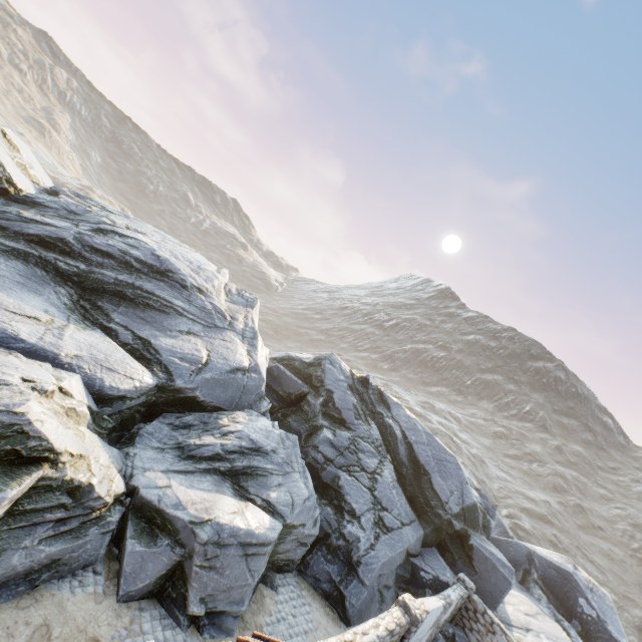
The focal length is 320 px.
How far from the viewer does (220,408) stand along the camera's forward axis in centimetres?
1345

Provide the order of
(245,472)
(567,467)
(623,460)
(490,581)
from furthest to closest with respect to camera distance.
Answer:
(623,460)
(567,467)
(490,581)
(245,472)

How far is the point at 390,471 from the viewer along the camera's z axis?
52.9 feet

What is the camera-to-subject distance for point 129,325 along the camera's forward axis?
12539mm

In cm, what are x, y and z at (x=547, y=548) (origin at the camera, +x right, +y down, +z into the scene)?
(2323, 2334, 3297)

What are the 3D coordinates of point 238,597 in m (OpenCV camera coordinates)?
(-2.27, 7.57, 8.80)

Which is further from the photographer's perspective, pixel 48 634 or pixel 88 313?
pixel 88 313

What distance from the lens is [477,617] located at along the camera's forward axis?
1267 centimetres

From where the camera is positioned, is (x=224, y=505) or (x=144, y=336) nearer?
(x=224, y=505)

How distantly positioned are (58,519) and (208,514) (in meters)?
3.38

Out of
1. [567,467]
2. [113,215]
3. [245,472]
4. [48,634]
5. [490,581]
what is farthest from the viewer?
[567,467]

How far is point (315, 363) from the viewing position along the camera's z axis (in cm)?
2119

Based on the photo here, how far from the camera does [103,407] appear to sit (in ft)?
31.4

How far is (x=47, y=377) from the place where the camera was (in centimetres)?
748

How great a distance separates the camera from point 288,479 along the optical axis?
12.0 meters

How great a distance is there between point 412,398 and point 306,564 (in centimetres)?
4999

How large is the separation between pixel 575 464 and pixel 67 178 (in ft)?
397

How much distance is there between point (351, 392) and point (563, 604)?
53.8ft

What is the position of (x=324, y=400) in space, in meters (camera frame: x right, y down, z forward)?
(0.20, 4.51, 18.17)

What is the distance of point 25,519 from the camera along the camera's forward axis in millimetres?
6484

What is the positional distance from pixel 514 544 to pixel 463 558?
776 centimetres

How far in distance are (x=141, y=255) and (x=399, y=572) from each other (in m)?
18.6

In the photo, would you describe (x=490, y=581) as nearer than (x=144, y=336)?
No
